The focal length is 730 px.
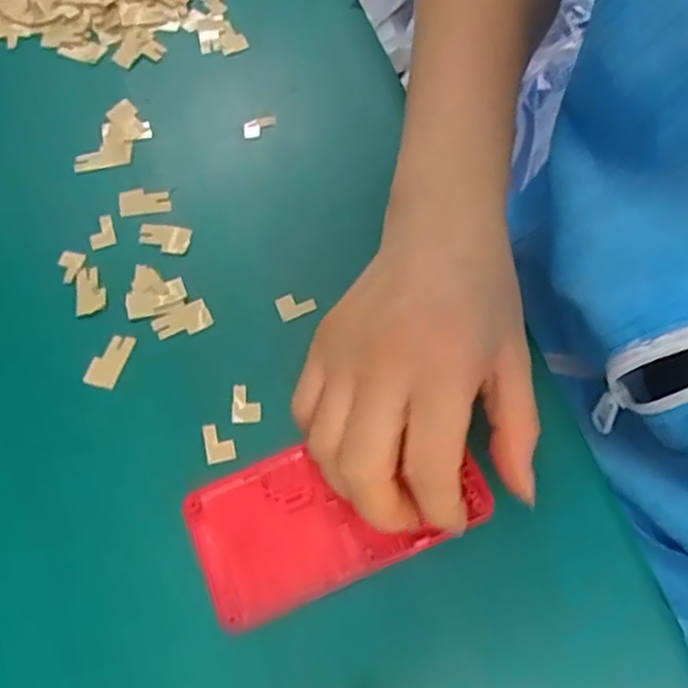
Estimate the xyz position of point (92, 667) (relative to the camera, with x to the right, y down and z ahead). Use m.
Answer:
(-0.105, 0.135, 0.304)

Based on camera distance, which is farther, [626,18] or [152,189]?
[152,189]

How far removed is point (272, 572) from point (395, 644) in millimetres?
63

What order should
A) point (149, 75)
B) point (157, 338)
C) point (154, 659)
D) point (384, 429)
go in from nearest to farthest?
1. point (384, 429)
2. point (154, 659)
3. point (157, 338)
4. point (149, 75)

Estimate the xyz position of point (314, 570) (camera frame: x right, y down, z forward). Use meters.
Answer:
(-0.012, 0.093, 0.300)

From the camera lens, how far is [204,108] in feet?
1.347

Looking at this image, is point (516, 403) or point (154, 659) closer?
point (516, 403)

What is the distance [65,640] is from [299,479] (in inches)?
4.71

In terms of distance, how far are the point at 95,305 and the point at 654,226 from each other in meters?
0.260

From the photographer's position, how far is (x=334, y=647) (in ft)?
1.027

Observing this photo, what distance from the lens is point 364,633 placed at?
314 mm

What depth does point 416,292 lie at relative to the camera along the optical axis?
268 millimetres

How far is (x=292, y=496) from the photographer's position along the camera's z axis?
1.019 ft

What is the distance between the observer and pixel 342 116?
0.422m

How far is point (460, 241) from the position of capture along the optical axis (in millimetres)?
282

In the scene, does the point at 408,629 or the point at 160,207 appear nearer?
the point at 408,629

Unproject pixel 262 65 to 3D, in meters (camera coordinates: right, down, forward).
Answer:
(-0.047, -0.161, 0.421)

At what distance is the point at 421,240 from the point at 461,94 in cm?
7.5

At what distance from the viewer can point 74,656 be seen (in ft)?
1.002

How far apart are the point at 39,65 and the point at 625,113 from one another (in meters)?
0.341

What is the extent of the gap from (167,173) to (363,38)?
0.147 m

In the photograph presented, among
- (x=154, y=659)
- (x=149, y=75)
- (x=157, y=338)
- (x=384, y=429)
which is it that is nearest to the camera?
(x=384, y=429)

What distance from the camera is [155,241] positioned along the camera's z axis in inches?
14.84
